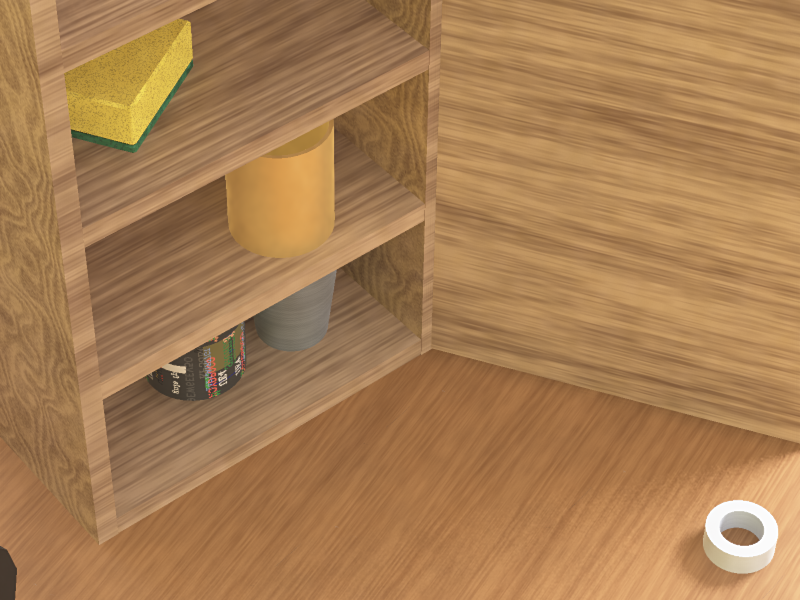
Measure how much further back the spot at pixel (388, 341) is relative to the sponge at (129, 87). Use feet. 1.0 ft
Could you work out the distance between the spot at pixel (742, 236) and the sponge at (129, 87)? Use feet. 1.4 ft
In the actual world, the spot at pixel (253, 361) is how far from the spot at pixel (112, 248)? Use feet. 0.6 ft
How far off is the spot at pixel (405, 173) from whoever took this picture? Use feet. 5.5 ft
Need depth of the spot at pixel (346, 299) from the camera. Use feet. 5.9 ft
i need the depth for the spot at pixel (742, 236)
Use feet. 5.2 ft
